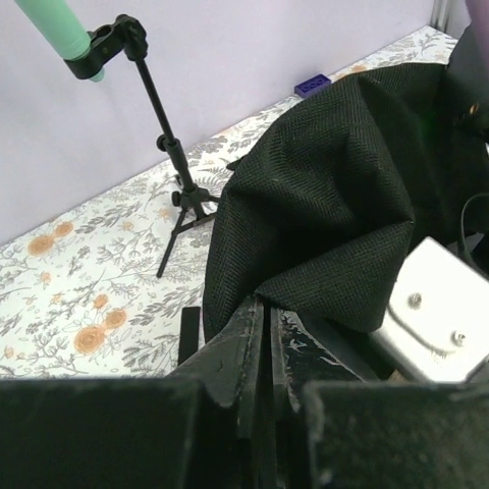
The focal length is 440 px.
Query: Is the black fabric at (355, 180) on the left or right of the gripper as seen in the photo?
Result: Right.
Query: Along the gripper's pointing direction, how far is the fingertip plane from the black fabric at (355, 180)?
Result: 2.6 cm.
